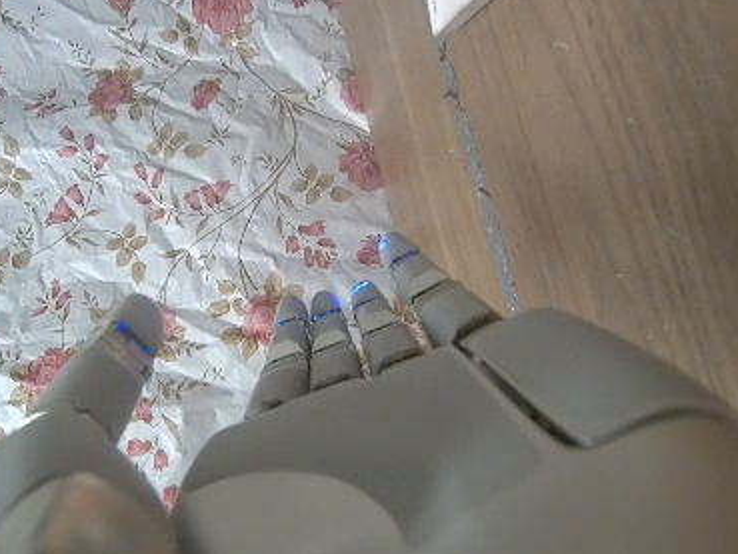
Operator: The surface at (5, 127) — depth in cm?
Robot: 48.6
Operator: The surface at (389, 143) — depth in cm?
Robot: 46.2
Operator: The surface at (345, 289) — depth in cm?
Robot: 50.8
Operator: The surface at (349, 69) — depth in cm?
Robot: 55.0
